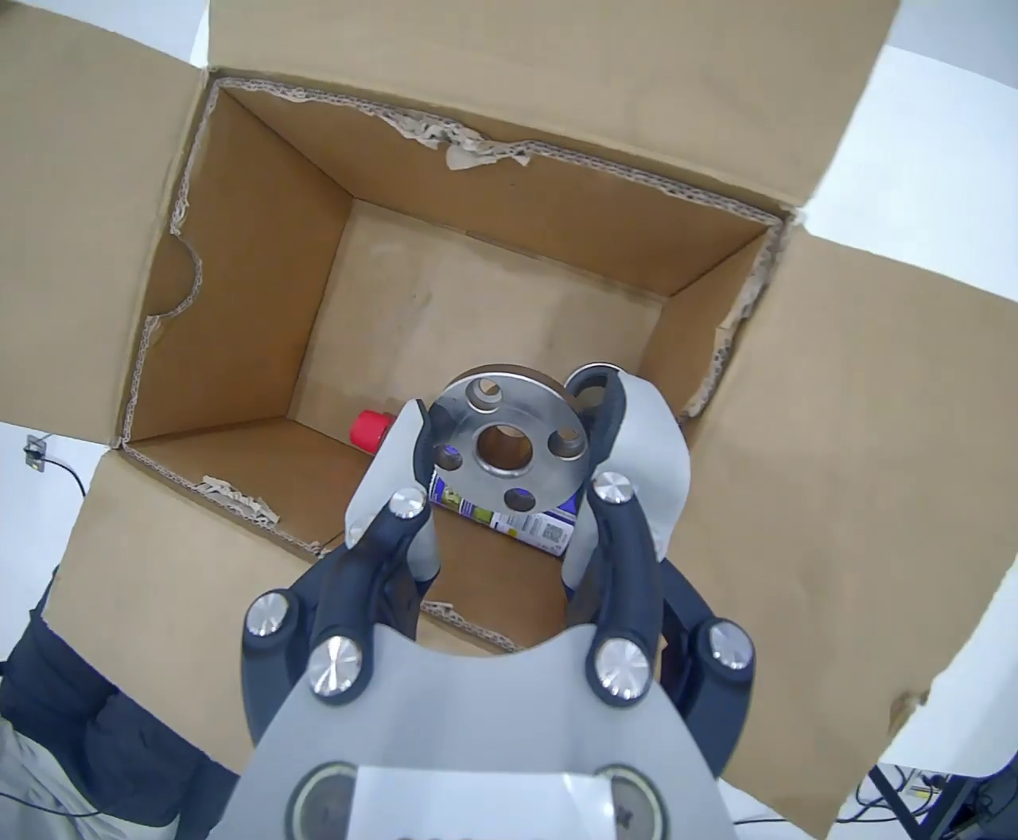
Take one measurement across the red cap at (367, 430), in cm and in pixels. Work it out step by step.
Physical span ≈ 3.2 cm
Endpoints: (358, 448), (378, 413)
Span in pixels = √((378 − 358)² + (448 − 413)²) = 40 px
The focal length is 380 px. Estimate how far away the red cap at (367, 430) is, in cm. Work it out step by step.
Distance from the camera = focal length × physical span ÷ span in pixels = 380 × 3.2 ÷ 40 = 30.4 cm
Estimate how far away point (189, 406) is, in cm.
27.0
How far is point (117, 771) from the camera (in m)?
0.491
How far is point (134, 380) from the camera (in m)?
0.229
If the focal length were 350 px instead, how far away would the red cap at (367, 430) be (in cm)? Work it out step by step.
Distance from the camera = focal length × physical span ÷ span in pixels = 350 × 3.2 ÷ 40 = 28.0 cm
